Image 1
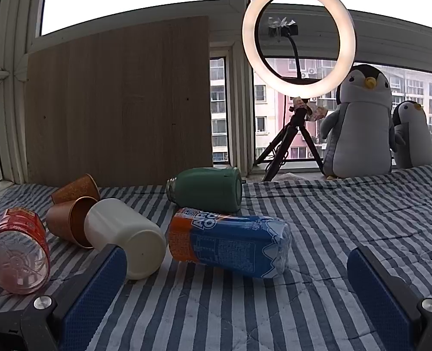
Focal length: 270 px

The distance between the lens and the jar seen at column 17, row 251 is 22 centimetres.
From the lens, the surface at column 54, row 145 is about 62 centimetres away.
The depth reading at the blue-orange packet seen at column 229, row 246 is 26 centimetres.
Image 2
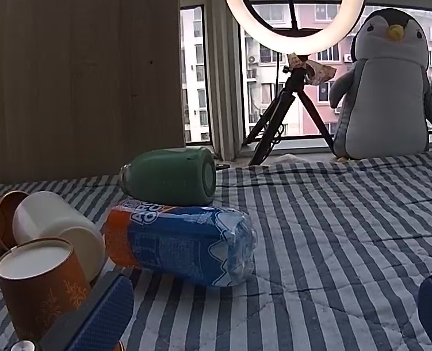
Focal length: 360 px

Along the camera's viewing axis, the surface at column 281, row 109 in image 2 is 57 centimetres out.
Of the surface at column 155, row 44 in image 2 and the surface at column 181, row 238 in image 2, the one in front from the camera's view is the surface at column 181, row 238 in image 2.
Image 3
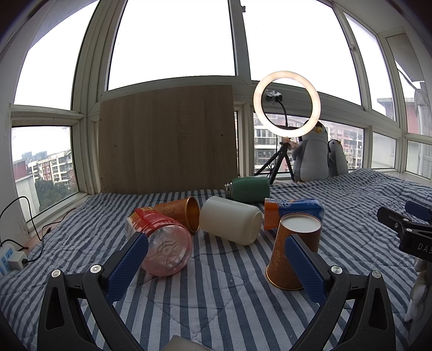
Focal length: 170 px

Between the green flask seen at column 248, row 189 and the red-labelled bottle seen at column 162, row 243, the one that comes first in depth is the red-labelled bottle.
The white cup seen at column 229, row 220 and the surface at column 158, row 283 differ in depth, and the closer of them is the surface at column 158, row 283.
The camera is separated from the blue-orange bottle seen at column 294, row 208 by 29 centimetres.
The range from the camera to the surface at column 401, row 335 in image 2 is 20 centimetres.
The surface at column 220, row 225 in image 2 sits 27 centimetres from the camera.
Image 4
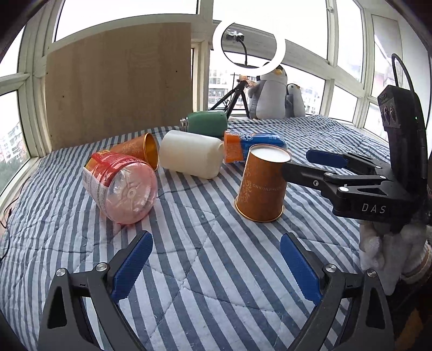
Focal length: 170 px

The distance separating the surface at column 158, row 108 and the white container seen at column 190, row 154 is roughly 35 centimetres.
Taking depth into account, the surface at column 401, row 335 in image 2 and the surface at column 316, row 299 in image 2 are 8 centimetres apart.
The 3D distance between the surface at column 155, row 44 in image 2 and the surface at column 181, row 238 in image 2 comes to 42 centimetres.
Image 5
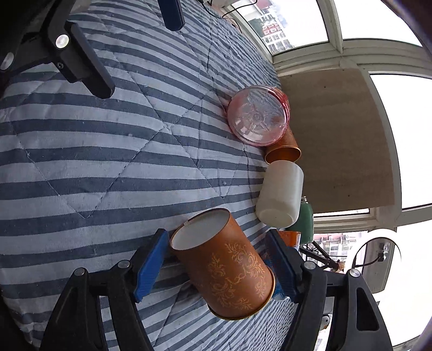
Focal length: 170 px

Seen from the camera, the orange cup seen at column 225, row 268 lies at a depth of 10 centimetres.
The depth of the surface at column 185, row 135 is 16 centimetres.
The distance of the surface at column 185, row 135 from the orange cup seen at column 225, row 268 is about 12 centimetres.
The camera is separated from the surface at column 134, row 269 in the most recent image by 7 centimetres.
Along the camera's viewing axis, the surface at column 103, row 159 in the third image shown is 55 centimetres out.
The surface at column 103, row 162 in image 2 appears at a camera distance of 63 centimetres.
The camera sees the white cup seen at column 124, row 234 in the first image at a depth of 26 centimetres.
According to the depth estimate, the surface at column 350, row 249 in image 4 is 17 centimetres from the camera.
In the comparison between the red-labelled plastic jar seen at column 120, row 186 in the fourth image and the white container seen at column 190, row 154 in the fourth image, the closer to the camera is the red-labelled plastic jar.
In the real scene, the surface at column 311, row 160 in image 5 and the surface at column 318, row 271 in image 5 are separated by 54 centimetres, point to point.
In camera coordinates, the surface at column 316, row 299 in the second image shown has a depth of 26 centimetres.
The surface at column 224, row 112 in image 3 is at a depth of 57 centimetres.
